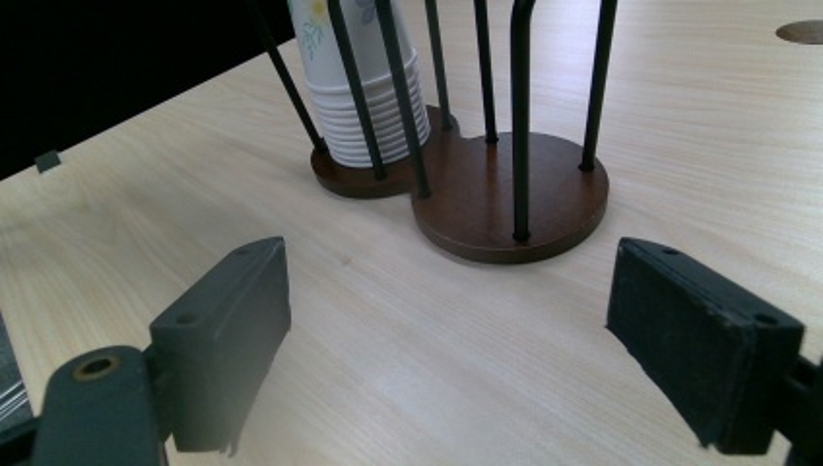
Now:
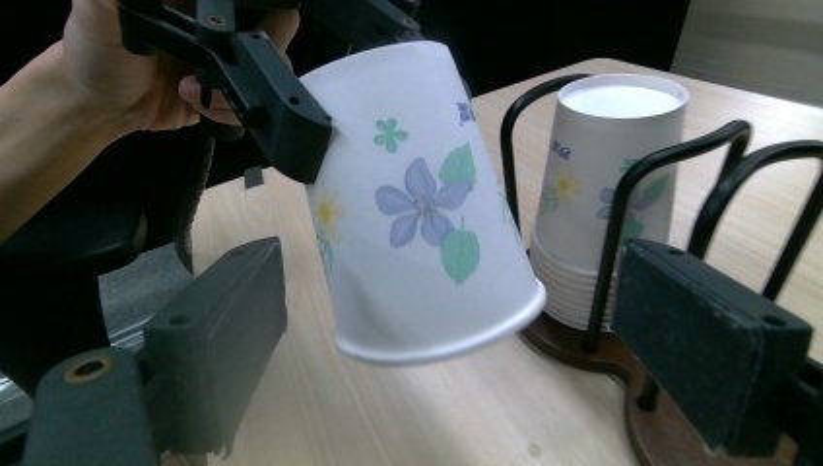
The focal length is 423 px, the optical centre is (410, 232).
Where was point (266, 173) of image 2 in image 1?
[64, 155]
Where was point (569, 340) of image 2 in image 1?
[364, 178]
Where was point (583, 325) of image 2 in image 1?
[372, 162]
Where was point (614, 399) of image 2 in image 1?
[406, 207]
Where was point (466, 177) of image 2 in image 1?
out of view
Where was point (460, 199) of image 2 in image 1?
out of view
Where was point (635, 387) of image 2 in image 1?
[414, 189]
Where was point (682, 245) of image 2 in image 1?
[453, 99]
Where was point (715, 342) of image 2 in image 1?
on the gripper
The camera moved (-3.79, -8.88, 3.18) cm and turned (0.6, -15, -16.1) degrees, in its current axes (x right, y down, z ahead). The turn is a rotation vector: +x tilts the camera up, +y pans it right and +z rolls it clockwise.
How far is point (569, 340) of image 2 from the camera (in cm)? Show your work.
Same point in image 1: (364, 178)
Lens distortion: small
Corrected for the turn = (364, 178) rotated by (-0.6, 15, 16.1) degrees = (490, 187)
Shift in y = 187 − 340 = -153 px
Pixels from centre = 187 − 232 = -45 px
Depth = (focal length × move down − pixels from centre × move ahead) ÷ shift = (423 × (-8.88) − (-45) × 3.18) ÷ (-153) = (-3756.24 − (-143.1)) ÷ (-153) = -3613.14 ÷ (-153) = 23.6 cm
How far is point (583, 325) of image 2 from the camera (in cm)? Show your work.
Same point in image 1: (372, 162)
Lens distortion: small
Corrected for the turn = (372, 162) rotated by (-0.6, 15, 16.1) degrees = (503, 173)
Shift in y = 173 − 325 = -152 px
Pixels from centre = 173 − 232 = -59 px
Depth = (focal length × move down − pixels from centre × move ahead) ÷ shift = (423 × (-8.88) − (-59) × 3.18) ÷ (-152) = (-3756.24 − (-187.62)) ÷ (-152) = -3568.62 ÷ (-152) = 23.5 cm
